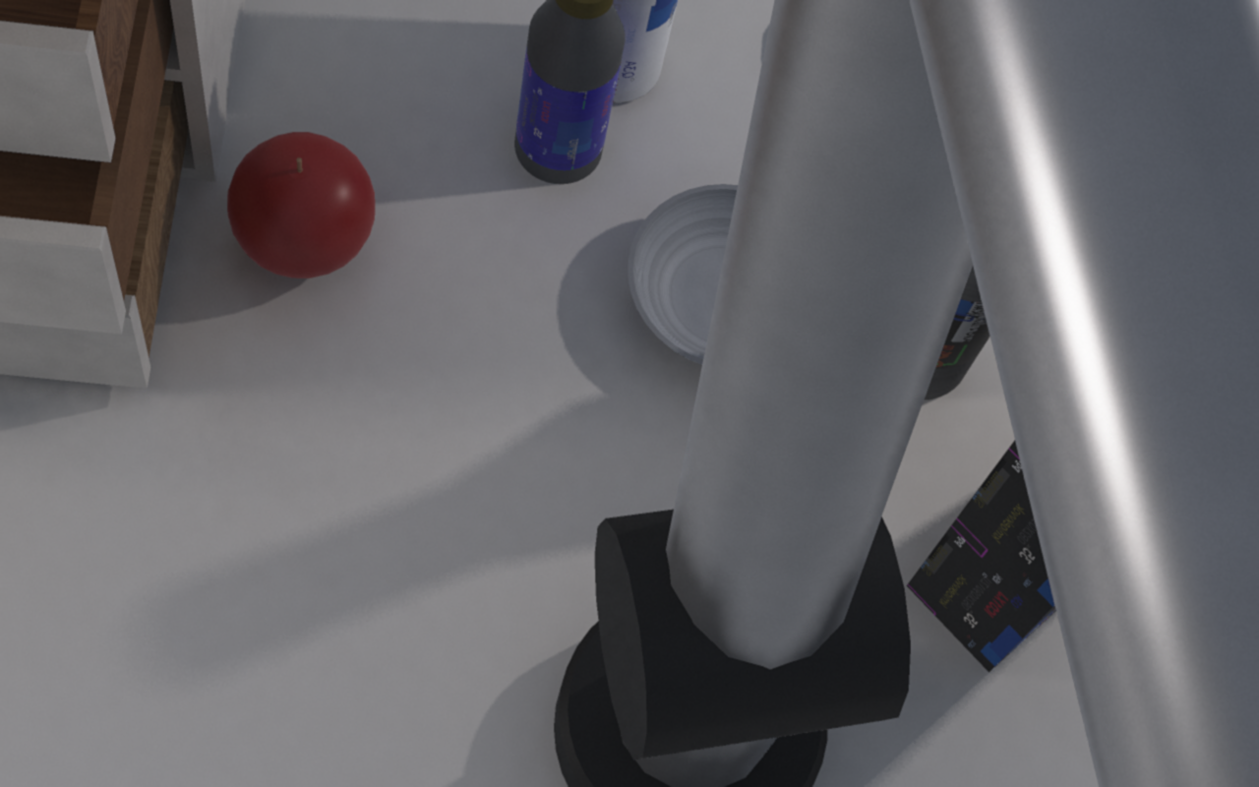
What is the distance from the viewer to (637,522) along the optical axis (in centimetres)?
80.4

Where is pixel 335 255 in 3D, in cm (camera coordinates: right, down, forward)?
(-15.0, -7.1, 102.1)

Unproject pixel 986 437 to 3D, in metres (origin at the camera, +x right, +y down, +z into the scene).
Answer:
(0.191, 0.023, 1.069)

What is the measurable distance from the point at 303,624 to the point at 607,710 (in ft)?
0.520

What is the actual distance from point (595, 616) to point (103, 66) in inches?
14.33

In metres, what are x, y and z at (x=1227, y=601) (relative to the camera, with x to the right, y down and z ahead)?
(0.107, 0.037, 0.357)

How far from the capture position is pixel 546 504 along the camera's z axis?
3.355ft

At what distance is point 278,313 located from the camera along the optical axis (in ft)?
3.443

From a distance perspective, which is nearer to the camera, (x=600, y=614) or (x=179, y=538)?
(x=600, y=614)

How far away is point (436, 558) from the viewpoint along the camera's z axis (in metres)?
1.003

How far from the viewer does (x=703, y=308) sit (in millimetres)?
1077

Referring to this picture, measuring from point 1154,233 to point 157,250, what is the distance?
722mm

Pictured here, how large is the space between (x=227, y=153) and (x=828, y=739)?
1.472 feet

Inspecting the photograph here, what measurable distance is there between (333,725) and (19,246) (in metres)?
0.276

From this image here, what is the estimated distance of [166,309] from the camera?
3.421ft

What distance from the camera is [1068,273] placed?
1.265ft

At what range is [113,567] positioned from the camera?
0.981m

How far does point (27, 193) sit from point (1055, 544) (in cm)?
67.4

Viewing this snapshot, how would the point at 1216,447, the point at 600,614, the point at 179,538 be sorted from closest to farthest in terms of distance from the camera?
the point at 1216,447 < the point at 600,614 < the point at 179,538

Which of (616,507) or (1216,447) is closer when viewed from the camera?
(1216,447)

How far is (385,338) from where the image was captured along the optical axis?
1051mm

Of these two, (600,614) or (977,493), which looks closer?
(600,614)

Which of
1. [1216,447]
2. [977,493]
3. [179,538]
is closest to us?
[1216,447]
